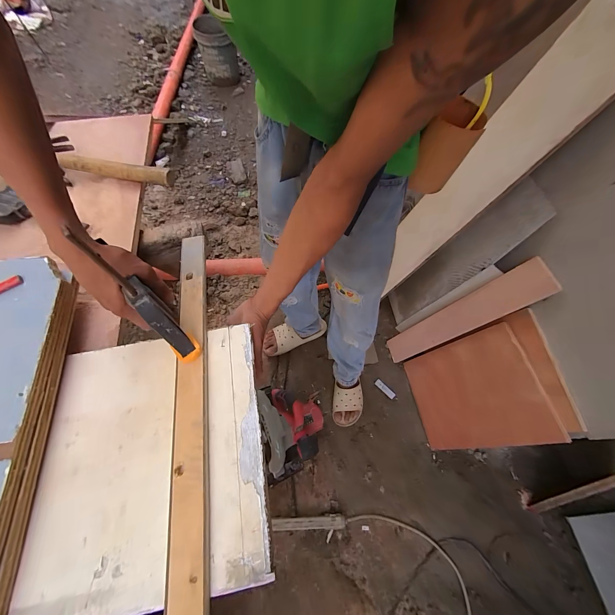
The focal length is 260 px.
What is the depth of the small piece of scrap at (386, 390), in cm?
97.8
